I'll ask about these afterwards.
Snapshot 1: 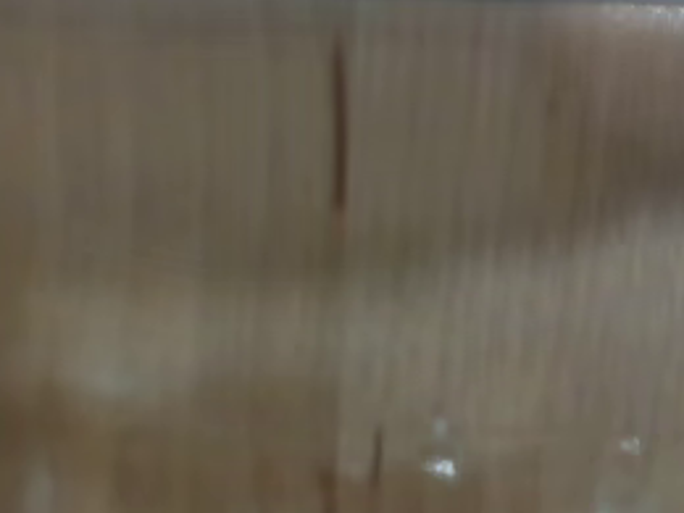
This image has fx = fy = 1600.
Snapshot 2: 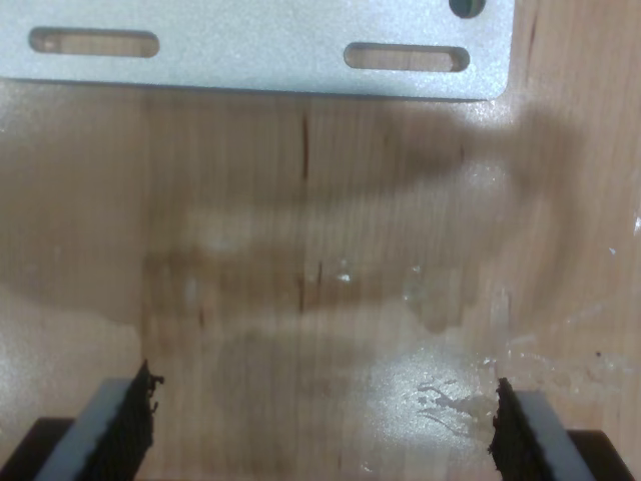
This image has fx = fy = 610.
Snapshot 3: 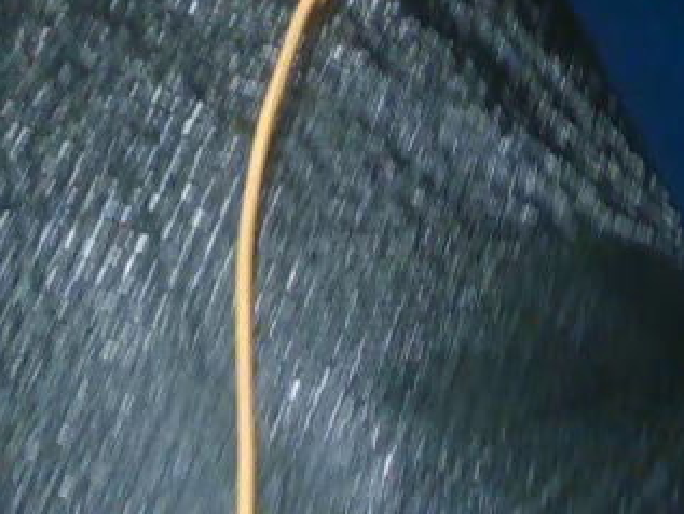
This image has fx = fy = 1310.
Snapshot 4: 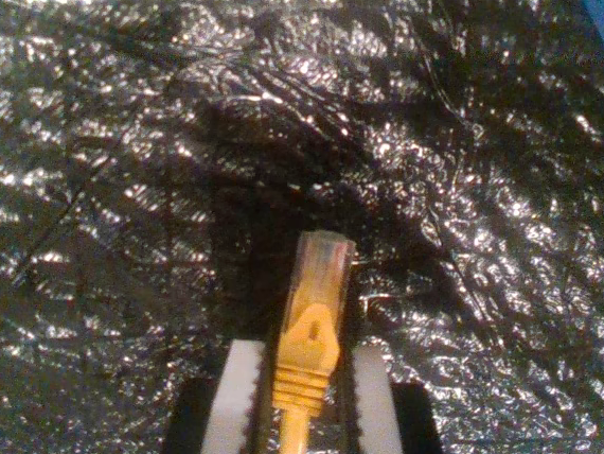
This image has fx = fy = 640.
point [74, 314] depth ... 0.137 m
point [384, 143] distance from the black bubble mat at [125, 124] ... 0.053 m
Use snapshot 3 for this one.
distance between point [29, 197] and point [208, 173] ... 0.072 m
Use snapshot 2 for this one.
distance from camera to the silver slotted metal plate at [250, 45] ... 0.150 m
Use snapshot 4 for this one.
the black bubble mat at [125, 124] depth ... 0.126 m
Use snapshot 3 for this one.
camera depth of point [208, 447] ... 0.499 m
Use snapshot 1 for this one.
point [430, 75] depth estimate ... 0.160 m
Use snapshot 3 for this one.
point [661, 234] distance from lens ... 0.534 m
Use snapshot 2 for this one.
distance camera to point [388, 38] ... 0.151 m
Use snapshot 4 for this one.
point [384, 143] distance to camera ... 0.137 m
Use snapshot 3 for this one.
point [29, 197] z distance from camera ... 0.538 m
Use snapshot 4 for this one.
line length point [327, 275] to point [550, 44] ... 0.069 m
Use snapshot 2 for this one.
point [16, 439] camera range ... 0.170 m
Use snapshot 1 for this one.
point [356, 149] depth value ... 0.161 m
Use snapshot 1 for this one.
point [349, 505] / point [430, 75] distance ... 0.045 m
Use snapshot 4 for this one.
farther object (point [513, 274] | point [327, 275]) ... Point [513, 274]
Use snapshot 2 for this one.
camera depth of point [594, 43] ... 0.157 m
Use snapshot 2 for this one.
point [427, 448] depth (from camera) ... 0.175 m
